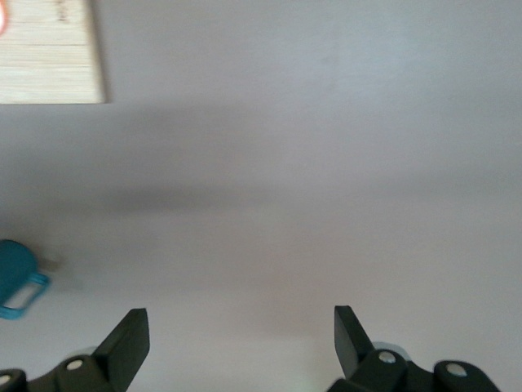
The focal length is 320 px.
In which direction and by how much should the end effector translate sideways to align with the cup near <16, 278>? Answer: left by 30.6cm
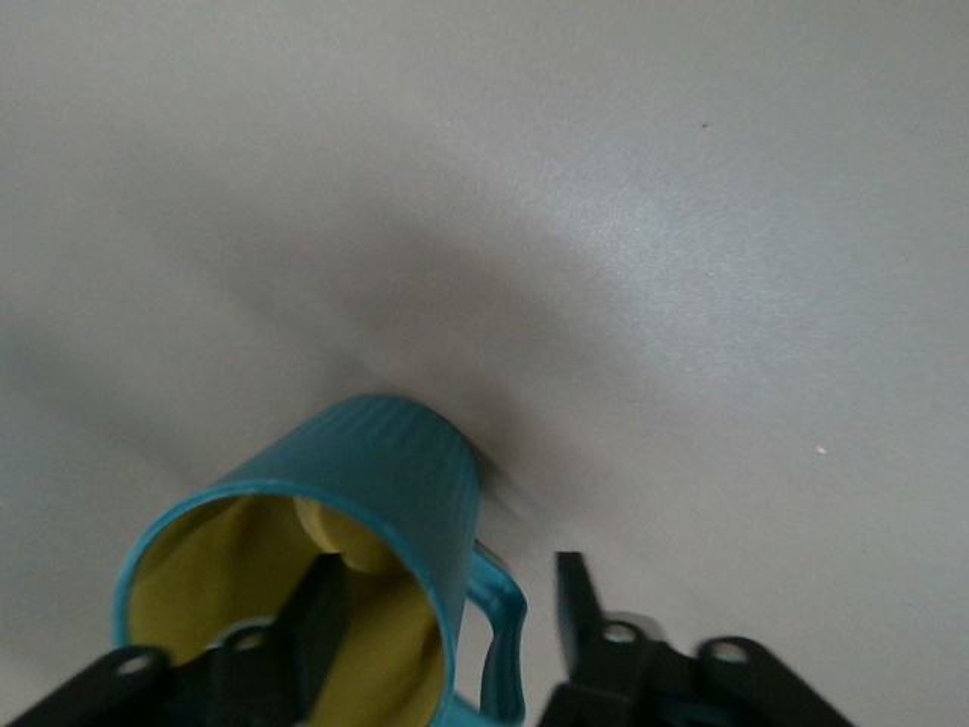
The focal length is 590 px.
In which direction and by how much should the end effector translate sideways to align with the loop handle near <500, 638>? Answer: right by 1.5cm
